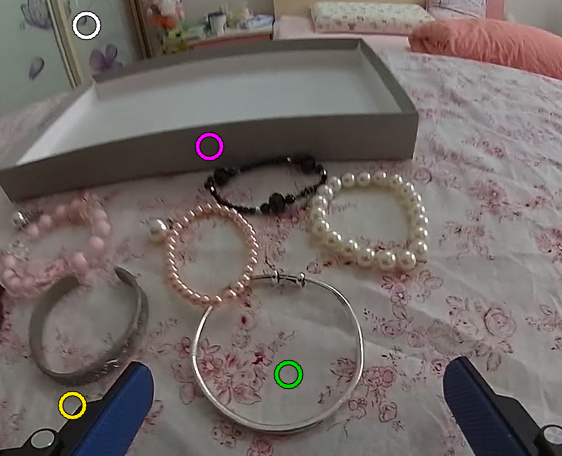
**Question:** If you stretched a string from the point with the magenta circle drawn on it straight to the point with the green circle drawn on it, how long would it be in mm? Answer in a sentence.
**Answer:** The Euclidean distance from the point with the magenta circle drawn on it to the point with the green circle drawn on it measures 146 mm.

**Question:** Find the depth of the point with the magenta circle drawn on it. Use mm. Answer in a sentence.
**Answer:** The point with the magenta circle drawn on it lies at roughly 214 mm from the camera.

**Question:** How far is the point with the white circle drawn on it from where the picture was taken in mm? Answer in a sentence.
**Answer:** In camera coordinates, the point with the white circle drawn on it has a depth of 1365 mm.

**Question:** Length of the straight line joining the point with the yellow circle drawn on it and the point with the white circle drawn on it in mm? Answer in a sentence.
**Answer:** The vector from the point with the yellow circle drawn on it to the point with the white circle drawn on it has a length of 1906 mm.

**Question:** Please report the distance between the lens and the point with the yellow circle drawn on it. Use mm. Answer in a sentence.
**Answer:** Measured from the camera, the point with the yellow circle drawn on it is 119 mm away.

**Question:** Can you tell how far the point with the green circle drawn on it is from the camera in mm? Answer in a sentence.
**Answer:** The camera depth at the point with the green circle drawn on it is 126 mm.

